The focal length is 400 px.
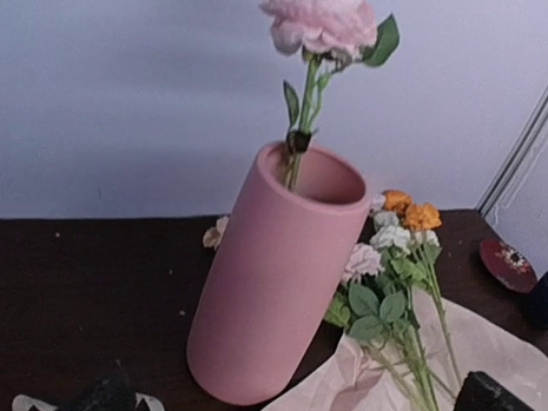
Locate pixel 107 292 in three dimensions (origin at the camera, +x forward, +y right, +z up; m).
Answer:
(0.462, -0.209, -0.110)

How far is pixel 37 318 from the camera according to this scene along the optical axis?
399 millimetres

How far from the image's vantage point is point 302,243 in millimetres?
259

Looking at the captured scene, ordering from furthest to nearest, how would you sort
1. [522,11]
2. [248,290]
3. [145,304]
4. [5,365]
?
[522,11] > [145,304] > [5,365] > [248,290]

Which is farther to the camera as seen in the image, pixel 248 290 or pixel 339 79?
pixel 339 79

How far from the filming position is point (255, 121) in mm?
559

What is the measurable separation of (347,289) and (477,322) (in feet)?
0.830

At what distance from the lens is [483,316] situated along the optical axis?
0.607 m

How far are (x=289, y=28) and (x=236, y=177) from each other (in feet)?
1.277

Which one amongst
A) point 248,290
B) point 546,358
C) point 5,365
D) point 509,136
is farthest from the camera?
point 509,136

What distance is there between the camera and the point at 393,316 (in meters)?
0.478

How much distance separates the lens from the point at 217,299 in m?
0.324

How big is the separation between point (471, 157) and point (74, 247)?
2.554 feet

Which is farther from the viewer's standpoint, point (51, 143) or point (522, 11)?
point (522, 11)

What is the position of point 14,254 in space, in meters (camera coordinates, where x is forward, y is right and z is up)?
(0.455, -0.349, -0.068)

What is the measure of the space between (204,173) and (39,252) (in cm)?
26.7

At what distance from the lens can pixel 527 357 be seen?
523 mm

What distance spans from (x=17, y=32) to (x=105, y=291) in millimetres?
332

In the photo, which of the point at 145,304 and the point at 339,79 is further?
the point at 339,79

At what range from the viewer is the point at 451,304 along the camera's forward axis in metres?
0.587

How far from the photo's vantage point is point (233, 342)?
327mm

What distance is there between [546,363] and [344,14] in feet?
2.065

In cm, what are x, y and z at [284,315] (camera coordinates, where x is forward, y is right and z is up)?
(30.0, 0.8, -8.5)
